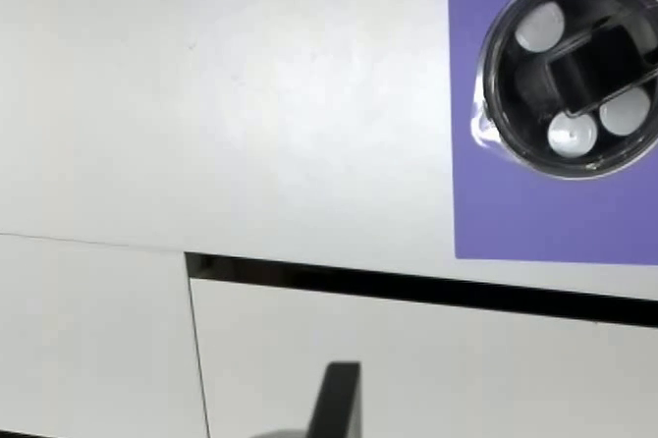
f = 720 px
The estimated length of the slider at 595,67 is 4 centimeters.
